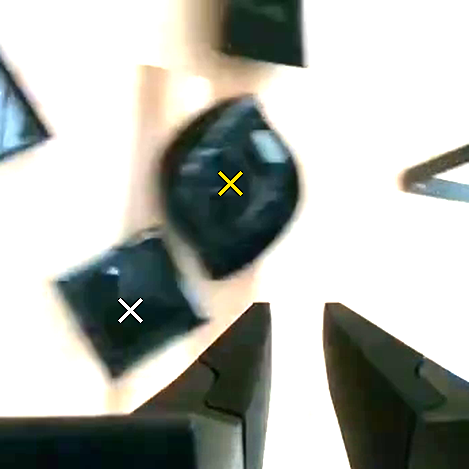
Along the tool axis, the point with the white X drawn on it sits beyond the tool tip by 11.3 centimetres.
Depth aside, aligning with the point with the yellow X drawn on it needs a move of 2.8 centimetres to the left and 0.2 centimetres up.
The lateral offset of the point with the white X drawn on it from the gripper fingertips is 8.1 centimetres to the left.
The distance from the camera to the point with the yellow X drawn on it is 24.6 centimetres.
